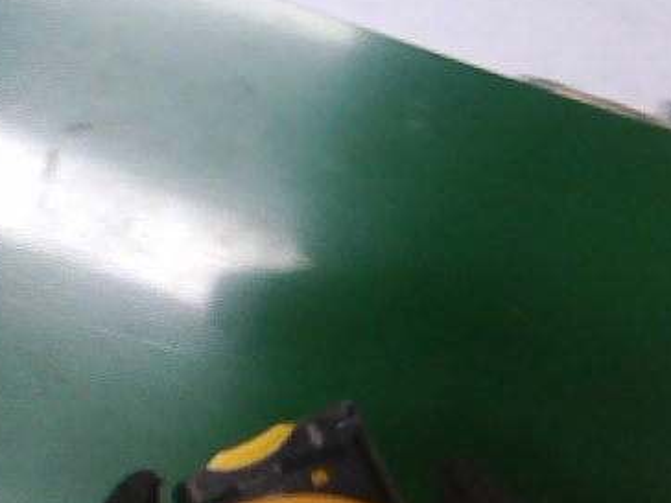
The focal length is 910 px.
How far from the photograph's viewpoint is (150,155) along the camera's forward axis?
0.680ft

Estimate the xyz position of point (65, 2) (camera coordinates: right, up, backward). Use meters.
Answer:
(-0.062, 0.057, -0.207)

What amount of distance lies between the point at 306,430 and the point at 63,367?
10.5 centimetres

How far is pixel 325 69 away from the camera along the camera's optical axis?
0.209 m

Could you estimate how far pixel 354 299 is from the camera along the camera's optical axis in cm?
20.9

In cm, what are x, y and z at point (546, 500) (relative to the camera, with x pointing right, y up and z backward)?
(4.8, -5.7, -21.0)

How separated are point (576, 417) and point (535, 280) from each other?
0.107 ft

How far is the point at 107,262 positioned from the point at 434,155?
0.079m

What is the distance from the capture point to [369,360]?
20.9 cm

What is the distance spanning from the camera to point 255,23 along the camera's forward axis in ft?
0.685

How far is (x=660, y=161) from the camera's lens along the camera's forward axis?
212 millimetres

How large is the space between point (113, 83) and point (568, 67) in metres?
0.145

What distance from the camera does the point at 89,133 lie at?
207 mm

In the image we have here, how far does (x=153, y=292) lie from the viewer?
20.7 centimetres

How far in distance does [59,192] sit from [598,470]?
0.455 ft

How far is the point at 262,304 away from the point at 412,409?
4.2 centimetres

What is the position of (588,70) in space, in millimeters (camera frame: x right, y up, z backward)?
(77, 55, -285)

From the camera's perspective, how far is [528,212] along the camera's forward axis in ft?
0.690
